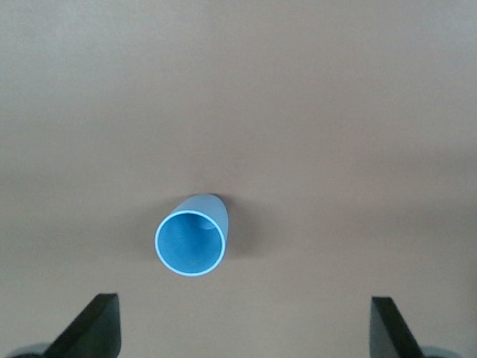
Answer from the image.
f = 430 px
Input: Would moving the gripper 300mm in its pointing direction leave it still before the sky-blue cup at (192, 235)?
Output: yes
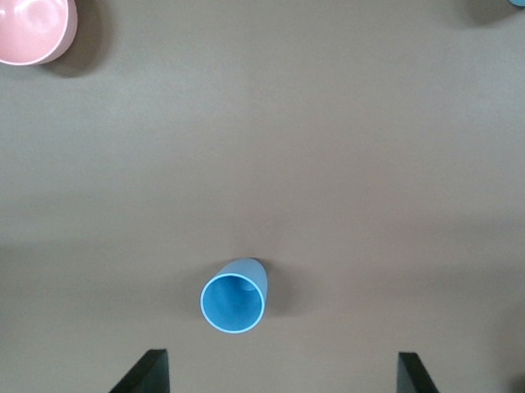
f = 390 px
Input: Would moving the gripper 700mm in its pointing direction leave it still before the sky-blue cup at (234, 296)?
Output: no
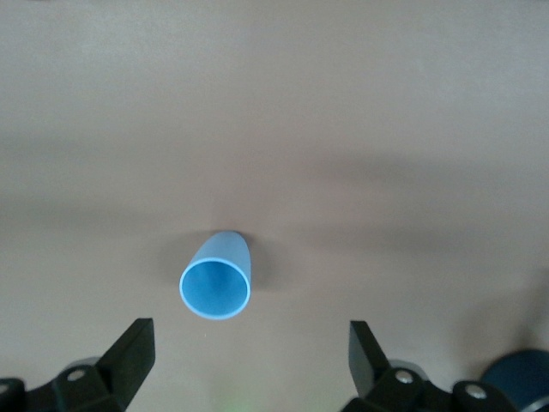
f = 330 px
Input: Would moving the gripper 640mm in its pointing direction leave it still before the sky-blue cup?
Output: no
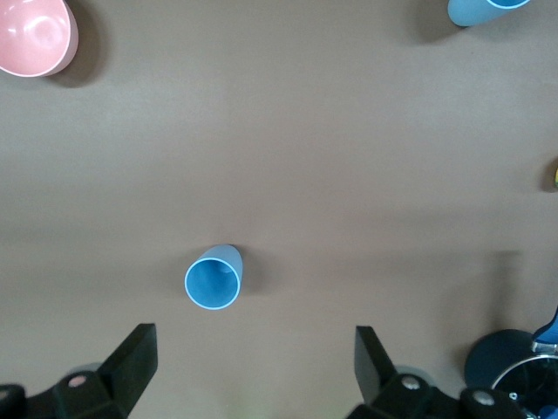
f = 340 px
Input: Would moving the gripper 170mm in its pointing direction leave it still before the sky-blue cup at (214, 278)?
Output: yes
